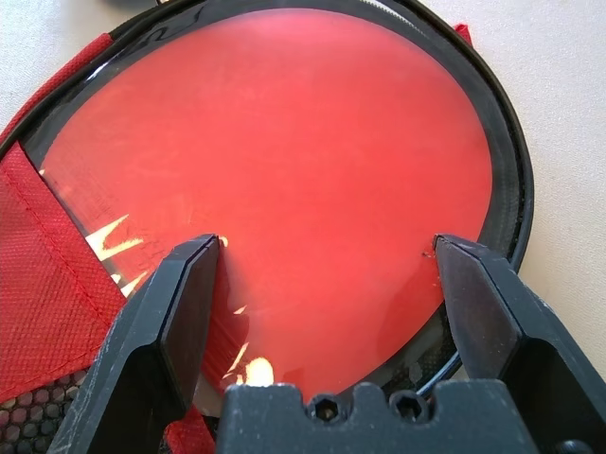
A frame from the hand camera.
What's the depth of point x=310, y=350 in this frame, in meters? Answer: The z-distance from the camera to point x=310, y=350 is 0.117 meters.
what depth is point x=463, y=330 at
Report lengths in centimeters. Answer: The z-distance from the camera to point x=463, y=330 is 10.2 centimeters.
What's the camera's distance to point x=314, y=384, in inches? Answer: The range from the camera to point x=314, y=384 is 4.4 inches.
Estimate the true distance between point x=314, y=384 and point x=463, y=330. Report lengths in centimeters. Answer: The distance separating point x=314, y=384 and point x=463, y=330 is roughly 4.6 centimeters.
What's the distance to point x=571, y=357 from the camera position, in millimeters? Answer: The distance from the camera to point x=571, y=357 is 70 millimeters.
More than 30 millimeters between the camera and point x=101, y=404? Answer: Yes
